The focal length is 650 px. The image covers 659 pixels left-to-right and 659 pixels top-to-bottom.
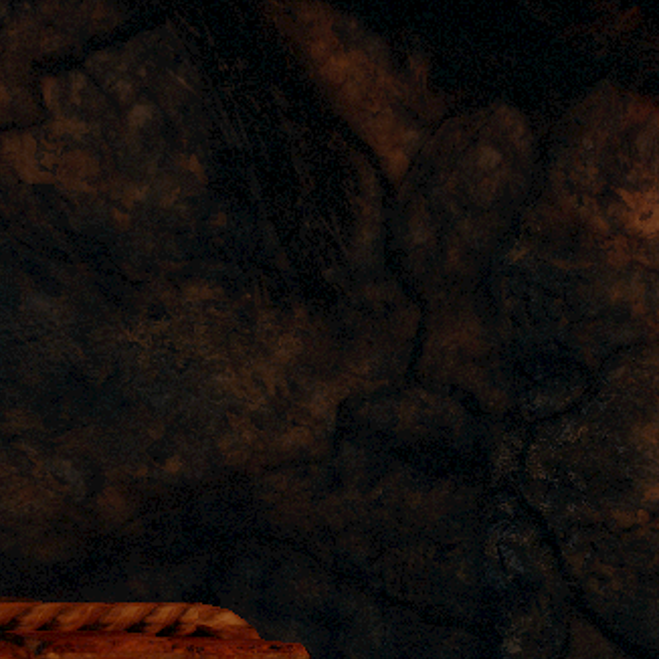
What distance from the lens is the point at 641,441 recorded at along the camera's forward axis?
3815 millimetres

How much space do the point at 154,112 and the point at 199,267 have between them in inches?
38.9

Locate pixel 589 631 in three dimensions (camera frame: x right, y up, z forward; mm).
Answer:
(1629, -1885, 3683)

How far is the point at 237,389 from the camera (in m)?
4.53

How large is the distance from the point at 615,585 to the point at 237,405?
2736 mm

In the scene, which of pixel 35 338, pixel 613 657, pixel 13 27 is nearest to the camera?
pixel 613 657

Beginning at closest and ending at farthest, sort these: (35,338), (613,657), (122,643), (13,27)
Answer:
1. (122,643)
2. (613,657)
3. (13,27)
4. (35,338)

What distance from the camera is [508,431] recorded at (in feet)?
15.8

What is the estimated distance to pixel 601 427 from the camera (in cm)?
410

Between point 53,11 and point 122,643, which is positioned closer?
point 122,643

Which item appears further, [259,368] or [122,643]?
[259,368]

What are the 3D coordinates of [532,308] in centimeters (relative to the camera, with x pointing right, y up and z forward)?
(146, 12, 465)

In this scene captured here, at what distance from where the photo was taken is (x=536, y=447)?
445cm

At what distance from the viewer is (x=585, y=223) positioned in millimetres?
4362

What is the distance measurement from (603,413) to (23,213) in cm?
396

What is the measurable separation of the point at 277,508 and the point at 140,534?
0.99 m

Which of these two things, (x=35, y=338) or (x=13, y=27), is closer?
(x=13, y=27)

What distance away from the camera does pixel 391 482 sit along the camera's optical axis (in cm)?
480

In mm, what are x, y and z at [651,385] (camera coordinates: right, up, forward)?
(2082, -376, 4074)

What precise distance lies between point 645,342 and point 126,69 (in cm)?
362

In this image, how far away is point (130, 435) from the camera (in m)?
4.26

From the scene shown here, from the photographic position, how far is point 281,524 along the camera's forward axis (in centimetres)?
464

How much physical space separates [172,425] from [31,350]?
108cm
